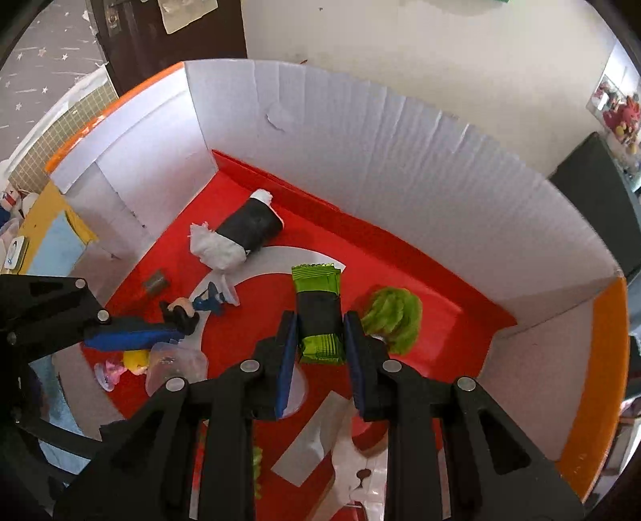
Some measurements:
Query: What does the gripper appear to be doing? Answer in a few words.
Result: Picking up or placing a small packet
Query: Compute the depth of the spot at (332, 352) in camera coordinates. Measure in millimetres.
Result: 110
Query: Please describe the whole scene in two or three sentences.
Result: A black two-fingered gripper reaches into an open box with white inner walls, orange outer edges and a red and white bottom. Various small items lie inside, including wrapped pieces, a clear plastic container and small toy-like objects. Around the box are a pale surface, some dark furniture and assorted clutter.
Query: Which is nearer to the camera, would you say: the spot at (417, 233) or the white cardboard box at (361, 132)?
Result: white cardboard box at (361, 132)
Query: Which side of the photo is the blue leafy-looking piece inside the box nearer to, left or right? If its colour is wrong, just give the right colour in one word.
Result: Green
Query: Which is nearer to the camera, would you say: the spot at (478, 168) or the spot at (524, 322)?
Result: spot at (478, 168)
